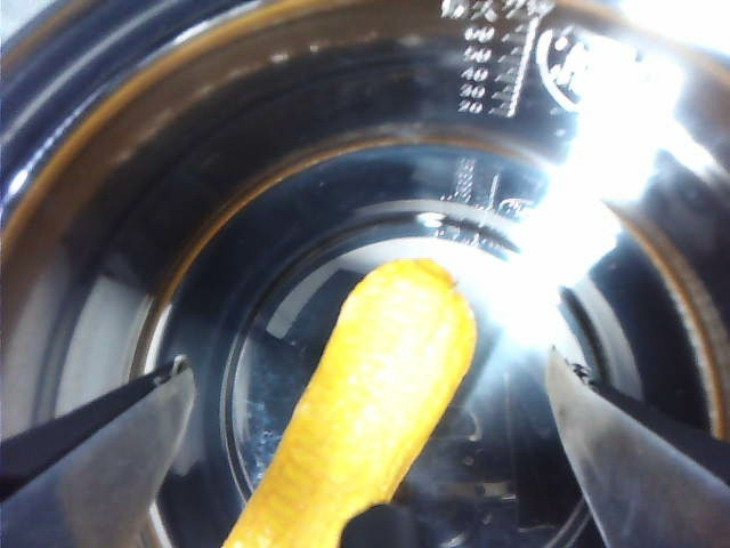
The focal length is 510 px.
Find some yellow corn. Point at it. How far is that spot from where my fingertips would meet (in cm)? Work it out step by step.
Where the fingertips would meet: pixel (373, 371), depth ≈ 13.4 cm
Yellow corn: pixel (396, 359), depth ≈ 13.7 cm
Ahead = object depth − fingertip depth = 13.7 − 13.4 = 0.3 cm
Right of the fingertips ≈ 0.6 cm
Down from the fingertips ≈ -0.3 cm
Total distance = √(ahead² + right² + down²) = √(0.3² + 0.6² + (-0.3)²) = 0.7 cm
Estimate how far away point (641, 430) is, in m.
0.096
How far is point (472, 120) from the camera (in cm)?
17.6
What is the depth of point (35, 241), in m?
0.136
